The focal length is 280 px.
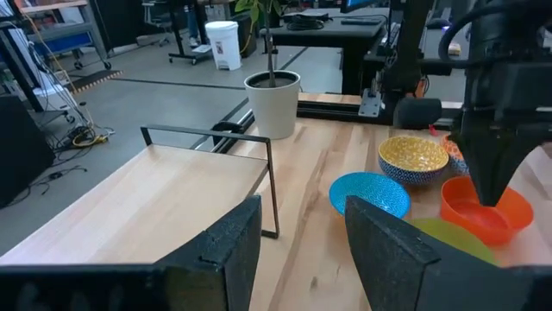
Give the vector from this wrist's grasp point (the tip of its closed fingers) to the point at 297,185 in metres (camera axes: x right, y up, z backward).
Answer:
(0.027, -0.034, -0.448)

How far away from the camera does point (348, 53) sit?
108.1 centimetres

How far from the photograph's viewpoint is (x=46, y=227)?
0.29 metres

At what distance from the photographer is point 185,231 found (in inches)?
10.97

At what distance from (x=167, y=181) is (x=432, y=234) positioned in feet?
1.23

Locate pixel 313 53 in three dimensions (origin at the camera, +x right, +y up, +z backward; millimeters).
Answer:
(507, 1526, -4051)

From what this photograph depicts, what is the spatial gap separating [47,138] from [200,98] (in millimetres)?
1437

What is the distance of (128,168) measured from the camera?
37.7cm

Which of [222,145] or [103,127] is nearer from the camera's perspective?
[222,145]

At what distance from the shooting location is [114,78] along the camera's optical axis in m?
3.95

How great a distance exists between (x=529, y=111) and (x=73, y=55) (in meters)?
5.01

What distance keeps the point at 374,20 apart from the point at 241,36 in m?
3.21

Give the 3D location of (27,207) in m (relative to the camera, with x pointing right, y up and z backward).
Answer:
(-1.639, -0.321, -1.801)

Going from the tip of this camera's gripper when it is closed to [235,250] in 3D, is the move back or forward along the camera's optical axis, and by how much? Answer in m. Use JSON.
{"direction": "back", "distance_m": 0.044}

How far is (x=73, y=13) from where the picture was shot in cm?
364.1

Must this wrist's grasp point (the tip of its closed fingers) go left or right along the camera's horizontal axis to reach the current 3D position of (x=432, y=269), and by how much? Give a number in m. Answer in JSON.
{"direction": "right", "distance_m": 0.021}

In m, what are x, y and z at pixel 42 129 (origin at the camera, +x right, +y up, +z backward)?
(-2.217, 0.274, -2.595)

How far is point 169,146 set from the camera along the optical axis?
41.8 cm

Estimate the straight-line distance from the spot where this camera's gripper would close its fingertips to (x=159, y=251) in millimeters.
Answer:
206

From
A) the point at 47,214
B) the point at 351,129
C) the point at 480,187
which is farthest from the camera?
the point at 47,214

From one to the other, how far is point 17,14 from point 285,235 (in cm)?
360.4

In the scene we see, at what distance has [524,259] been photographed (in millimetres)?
386

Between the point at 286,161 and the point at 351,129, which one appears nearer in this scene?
the point at 286,161

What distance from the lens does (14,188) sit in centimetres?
187.7

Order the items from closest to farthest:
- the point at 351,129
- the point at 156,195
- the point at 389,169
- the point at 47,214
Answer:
the point at 156,195, the point at 389,169, the point at 351,129, the point at 47,214

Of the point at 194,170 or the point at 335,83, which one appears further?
the point at 335,83

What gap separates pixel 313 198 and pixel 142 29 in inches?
206.96
